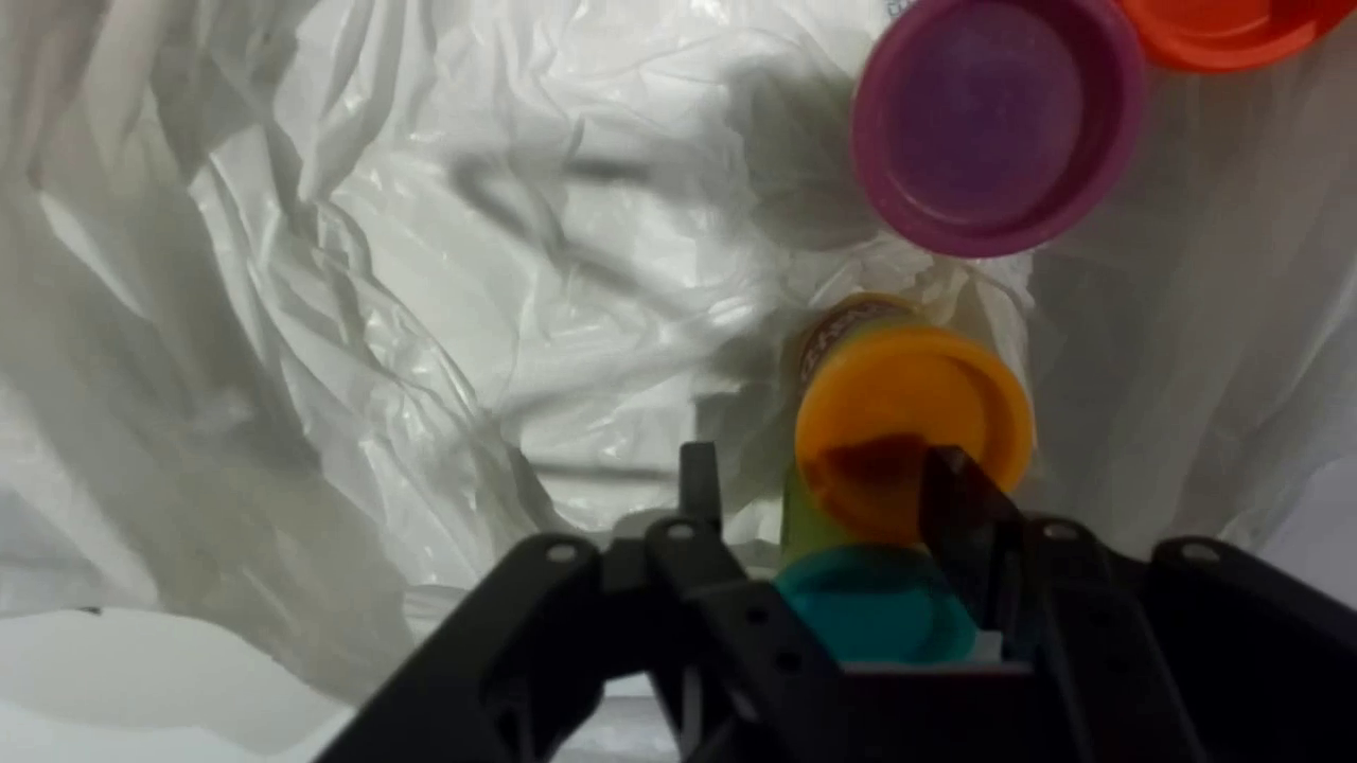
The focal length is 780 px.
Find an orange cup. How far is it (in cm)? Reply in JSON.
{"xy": [912, 390], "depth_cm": 16.8}
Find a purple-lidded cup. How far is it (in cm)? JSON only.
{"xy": [1001, 86], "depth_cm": 14.2}
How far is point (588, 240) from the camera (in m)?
0.200
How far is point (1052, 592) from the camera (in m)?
0.101
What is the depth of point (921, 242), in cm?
15.0
